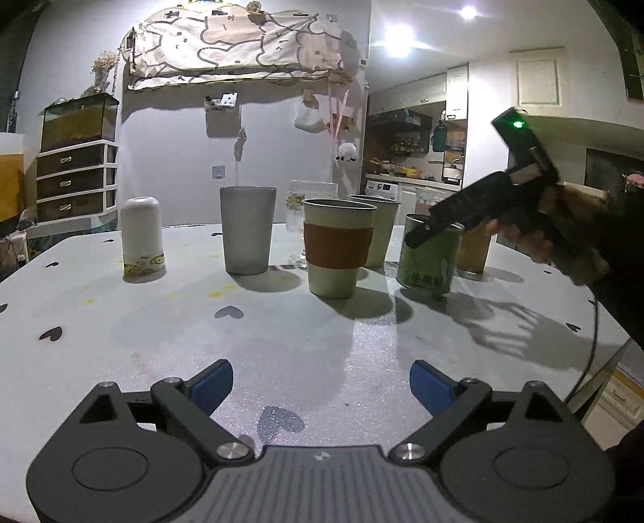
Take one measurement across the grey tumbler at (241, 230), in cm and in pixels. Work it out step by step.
Physical span ≈ 6.5 cm
Opposite edges: (221, 230), (271, 230)
Span in the image = 271 - 221 = 50 px
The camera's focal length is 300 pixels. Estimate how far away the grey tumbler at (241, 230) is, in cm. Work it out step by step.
Depth = focal length · physical span / span in the image = 300 · 6.5 / 50 = 39.0 cm
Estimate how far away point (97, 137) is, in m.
0.78
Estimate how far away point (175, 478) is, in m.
0.05
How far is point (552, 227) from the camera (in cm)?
21.5
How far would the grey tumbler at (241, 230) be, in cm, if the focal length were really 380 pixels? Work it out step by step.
Depth = focal length · physical span / span in the image = 380 · 6.5 / 50 = 49.4 cm
